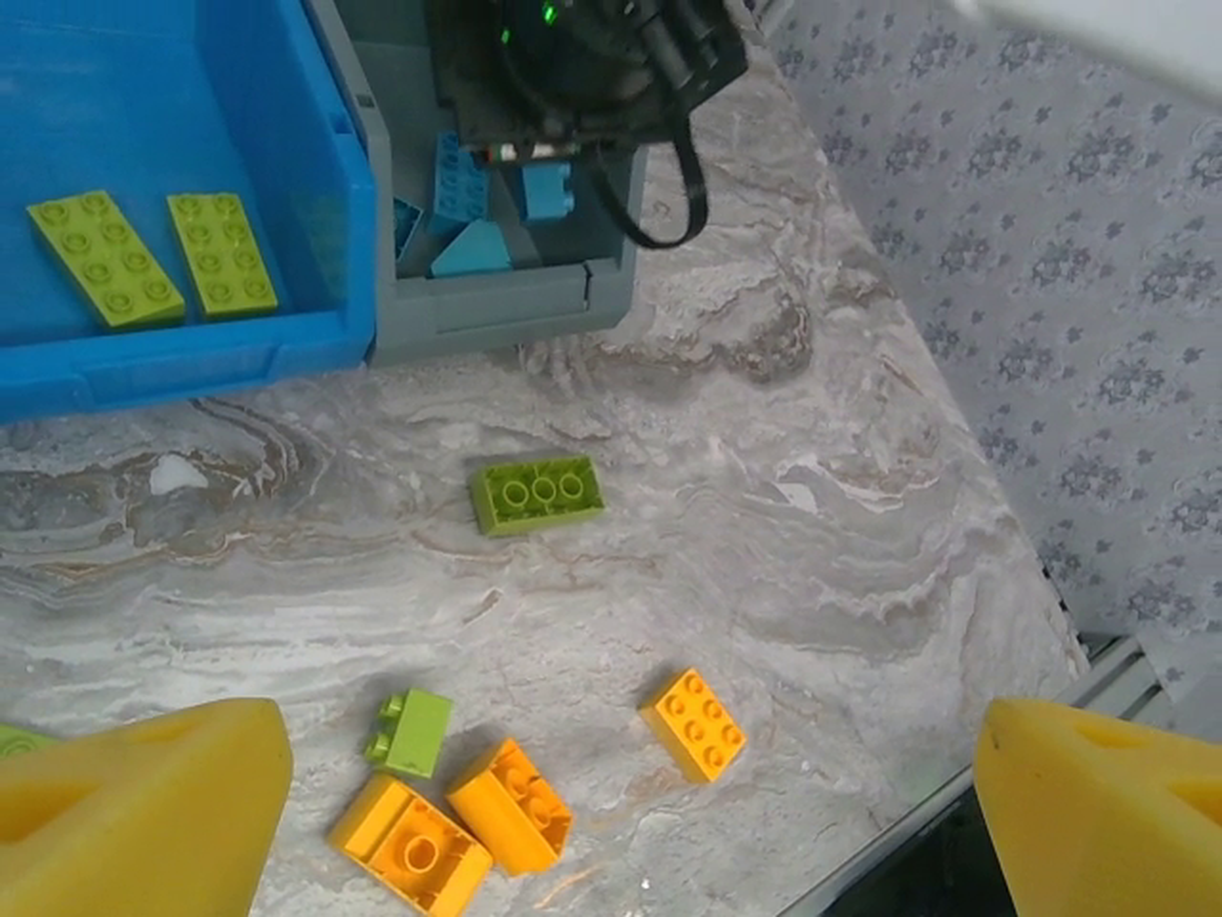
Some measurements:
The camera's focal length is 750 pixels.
To centre the lime green lego @ x=86, y=230 by extending the frame, which side should I extend, right or left?
Left
Going left to right through the image, is the lime green lego @ x=86, y=230 the first of the orange lego @ x=392, y=831 and the lime green lego @ x=86, y=230 you would count?
Yes
